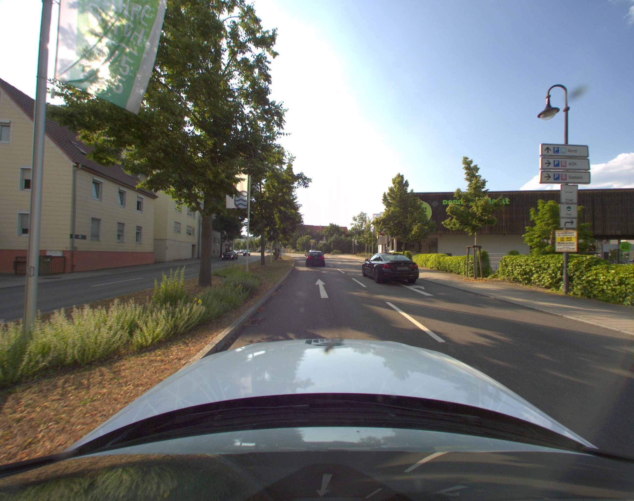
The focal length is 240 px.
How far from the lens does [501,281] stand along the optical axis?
1042 centimetres

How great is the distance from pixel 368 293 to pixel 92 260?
19.8 meters

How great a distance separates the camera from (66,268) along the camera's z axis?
1501cm

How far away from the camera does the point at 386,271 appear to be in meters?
9.87

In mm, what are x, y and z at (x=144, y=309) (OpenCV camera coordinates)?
(-3258, 1103, 4366)

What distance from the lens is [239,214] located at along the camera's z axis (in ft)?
55.6

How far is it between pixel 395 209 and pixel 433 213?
977 centimetres

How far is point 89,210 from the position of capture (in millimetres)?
16580

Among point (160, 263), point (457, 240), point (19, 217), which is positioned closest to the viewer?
point (19, 217)

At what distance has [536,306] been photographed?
615 centimetres

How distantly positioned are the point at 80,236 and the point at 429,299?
2143 cm

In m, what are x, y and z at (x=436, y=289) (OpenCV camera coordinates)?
(4.45, 1.53, 9.15)

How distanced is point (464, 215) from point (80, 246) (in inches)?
916

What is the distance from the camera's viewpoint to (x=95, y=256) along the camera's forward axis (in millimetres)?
17016

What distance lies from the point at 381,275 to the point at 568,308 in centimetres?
541

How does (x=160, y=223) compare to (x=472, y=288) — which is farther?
(x=160, y=223)

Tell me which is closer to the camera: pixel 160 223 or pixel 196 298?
pixel 196 298

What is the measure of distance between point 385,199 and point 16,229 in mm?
27132

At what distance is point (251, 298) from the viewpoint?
23.8 ft

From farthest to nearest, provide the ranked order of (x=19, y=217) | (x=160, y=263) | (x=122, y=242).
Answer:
1. (x=160, y=263)
2. (x=122, y=242)
3. (x=19, y=217)

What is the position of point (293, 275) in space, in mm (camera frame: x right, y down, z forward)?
(-1753, 1594, 14674)

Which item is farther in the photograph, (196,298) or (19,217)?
(19,217)

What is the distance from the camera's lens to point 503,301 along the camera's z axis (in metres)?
7.02
